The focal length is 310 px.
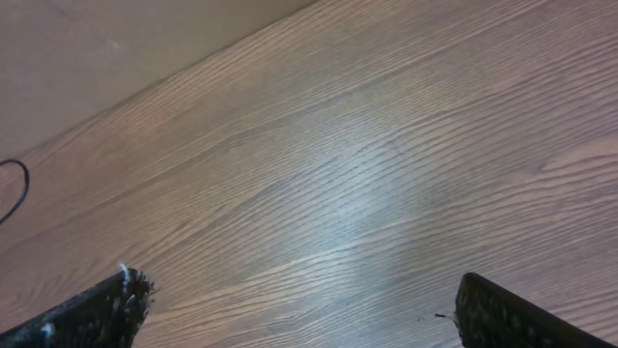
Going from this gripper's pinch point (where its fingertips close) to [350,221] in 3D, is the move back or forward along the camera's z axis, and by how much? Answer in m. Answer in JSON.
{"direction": "forward", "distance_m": 0.357}

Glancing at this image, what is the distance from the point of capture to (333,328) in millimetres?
438

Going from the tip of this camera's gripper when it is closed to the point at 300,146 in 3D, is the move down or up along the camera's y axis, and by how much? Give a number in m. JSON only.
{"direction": "up", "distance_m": 0.075}

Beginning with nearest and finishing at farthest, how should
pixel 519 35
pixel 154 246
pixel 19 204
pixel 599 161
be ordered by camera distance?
1. pixel 599 161
2. pixel 519 35
3. pixel 154 246
4. pixel 19 204

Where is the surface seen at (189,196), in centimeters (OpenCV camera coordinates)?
(-19.1, 3.9, 51.5)

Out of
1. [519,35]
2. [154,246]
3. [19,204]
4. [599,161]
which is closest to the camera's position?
[599,161]

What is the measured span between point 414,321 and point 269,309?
20.4 cm

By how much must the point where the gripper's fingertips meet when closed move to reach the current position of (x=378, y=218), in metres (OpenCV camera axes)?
(0.102, 0.030, 0.349)

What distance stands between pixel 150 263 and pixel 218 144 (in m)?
0.227

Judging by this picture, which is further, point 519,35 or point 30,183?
point 30,183

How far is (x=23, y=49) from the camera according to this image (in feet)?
1.343

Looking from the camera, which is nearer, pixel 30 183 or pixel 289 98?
pixel 289 98

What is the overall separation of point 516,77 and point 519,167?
0.125 m

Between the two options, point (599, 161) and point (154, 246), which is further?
point (154, 246)

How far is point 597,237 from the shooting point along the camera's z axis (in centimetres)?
38.3

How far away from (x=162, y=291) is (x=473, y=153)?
0.516 m

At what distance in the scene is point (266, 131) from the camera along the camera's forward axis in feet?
1.638

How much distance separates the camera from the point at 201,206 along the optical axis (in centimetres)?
50.8

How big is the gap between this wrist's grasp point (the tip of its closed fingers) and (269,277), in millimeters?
396

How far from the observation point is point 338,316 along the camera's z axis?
439 mm

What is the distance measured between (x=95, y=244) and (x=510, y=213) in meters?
0.656

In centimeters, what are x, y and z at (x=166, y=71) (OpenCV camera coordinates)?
(-24.1, -17.6, 53.9)

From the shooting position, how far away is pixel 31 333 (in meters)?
0.059

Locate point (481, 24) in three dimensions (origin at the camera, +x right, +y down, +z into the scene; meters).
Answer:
(0.252, -0.213, 0.447)

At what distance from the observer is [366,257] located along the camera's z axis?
1.447ft

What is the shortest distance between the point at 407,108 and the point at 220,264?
0.368m

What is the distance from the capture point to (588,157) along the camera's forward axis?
1.298ft
